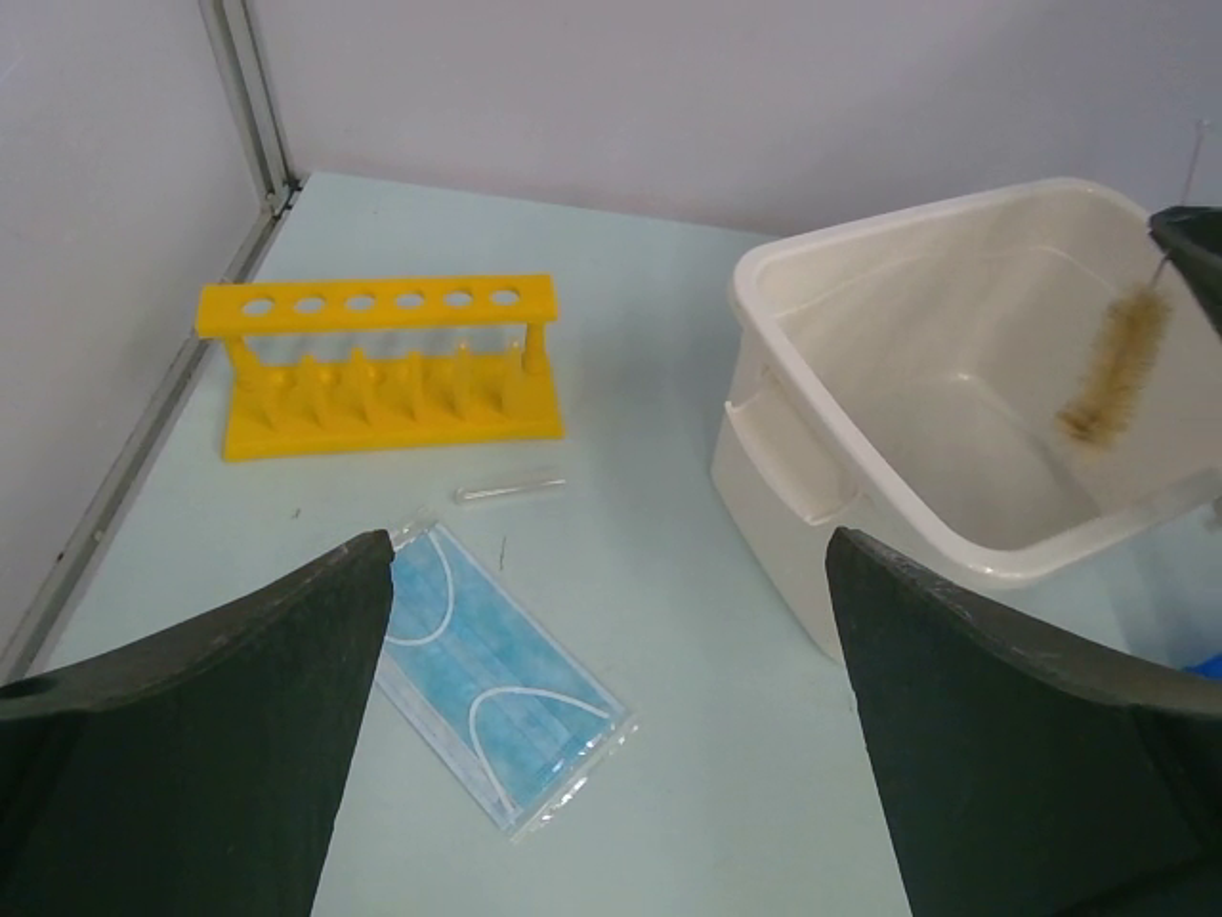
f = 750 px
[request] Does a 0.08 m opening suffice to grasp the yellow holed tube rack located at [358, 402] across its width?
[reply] no
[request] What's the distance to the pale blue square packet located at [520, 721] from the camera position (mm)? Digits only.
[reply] 431
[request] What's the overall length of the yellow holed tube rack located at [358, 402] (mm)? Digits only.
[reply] 217
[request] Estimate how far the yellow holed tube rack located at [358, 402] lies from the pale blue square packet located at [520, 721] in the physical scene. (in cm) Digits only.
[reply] 25.7
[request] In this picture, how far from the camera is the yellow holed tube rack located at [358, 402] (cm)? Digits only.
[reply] 53.8
